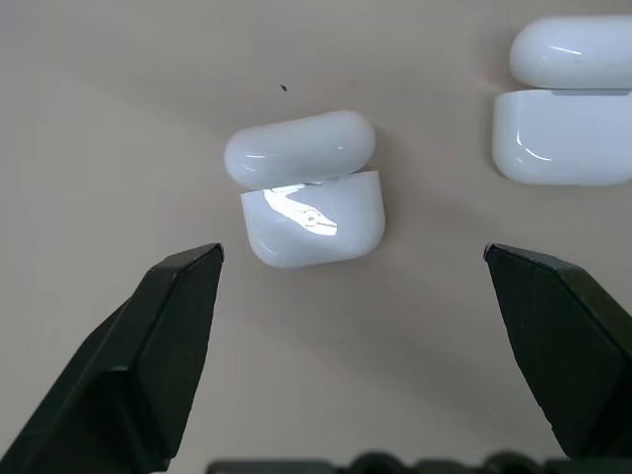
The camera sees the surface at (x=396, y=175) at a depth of 14 cm.
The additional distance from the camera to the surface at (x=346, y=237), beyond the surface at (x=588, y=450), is 7 cm.
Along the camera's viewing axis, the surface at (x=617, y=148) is 12 cm out.
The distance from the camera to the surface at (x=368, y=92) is 14 cm.
